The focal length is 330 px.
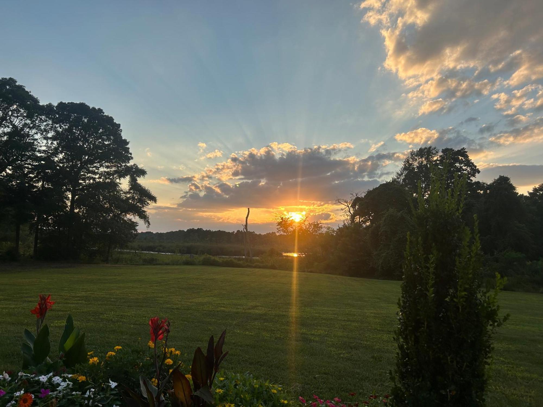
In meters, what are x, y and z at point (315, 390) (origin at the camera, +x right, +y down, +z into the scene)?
(0.51, 2.16, 3.85)

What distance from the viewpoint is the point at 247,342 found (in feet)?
18.5

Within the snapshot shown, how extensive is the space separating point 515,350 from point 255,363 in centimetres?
489

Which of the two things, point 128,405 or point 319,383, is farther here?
point 319,383

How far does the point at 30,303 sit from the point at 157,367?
335 inches

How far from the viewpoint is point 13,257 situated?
73.1ft

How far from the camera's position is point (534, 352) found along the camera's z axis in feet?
19.6

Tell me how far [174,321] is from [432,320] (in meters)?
5.85

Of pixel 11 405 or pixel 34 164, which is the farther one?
pixel 34 164

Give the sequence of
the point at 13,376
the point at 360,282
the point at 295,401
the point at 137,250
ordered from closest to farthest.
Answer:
the point at 13,376, the point at 295,401, the point at 360,282, the point at 137,250

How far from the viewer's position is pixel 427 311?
2.43 meters

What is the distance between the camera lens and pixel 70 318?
121 inches

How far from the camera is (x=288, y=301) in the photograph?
10.6m

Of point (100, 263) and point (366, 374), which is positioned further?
point (100, 263)

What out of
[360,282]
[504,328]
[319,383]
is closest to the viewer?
[319,383]

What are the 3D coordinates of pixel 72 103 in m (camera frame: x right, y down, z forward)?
(-15.14, -7.62, 25.34)

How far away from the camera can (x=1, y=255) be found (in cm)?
2188

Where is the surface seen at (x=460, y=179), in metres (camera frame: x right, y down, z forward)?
(1.60, -0.20, 2.81)

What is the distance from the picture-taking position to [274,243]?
5516 centimetres

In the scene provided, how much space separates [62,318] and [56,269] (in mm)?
15277

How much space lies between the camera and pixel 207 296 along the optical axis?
10.8 metres

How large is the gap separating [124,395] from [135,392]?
32 cm

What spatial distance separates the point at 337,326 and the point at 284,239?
3651cm
